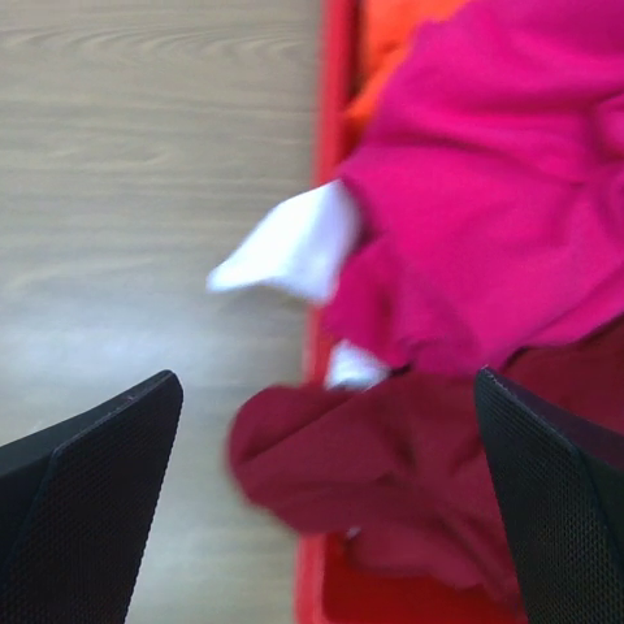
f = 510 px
Question: The magenta cloth @ 555,152 closer than 30cm to the fingertips? Write 1 for yes and 0 for no.
Answer: 1

